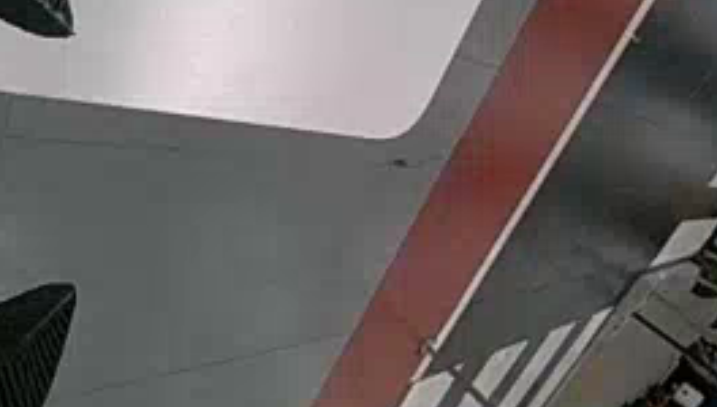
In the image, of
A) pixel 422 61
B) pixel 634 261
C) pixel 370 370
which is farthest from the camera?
pixel 634 261

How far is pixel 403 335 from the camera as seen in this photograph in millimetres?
2892

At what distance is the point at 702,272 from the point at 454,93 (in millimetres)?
6965

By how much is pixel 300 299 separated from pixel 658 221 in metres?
4.128

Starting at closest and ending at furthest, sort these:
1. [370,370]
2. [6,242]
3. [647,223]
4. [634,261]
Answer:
[6,242] → [370,370] → [647,223] → [634,261]

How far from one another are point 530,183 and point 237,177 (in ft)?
5.852

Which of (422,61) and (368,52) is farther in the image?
(422,61)

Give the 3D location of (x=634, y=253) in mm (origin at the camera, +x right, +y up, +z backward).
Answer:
(2335, -417, -5343)

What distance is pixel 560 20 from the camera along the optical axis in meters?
2.215

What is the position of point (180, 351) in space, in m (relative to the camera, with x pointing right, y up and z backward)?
(-0.545, -0.451, -1.787)

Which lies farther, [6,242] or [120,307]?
[120,307]

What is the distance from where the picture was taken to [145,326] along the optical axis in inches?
63.69

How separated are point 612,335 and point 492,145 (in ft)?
15.339

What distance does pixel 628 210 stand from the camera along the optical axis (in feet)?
14.526

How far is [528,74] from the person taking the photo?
2281mm

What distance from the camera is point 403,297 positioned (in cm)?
265.4

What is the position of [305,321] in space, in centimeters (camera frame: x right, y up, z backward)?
(-20.1, -43.3, -220.6)

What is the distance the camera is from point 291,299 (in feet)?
6.716

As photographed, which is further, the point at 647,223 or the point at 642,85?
the point at 647,223

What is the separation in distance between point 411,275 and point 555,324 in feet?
8.766

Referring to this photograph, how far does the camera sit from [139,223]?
138.2 centimetres

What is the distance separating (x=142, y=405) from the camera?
1824mm

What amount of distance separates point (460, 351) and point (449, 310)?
631mm
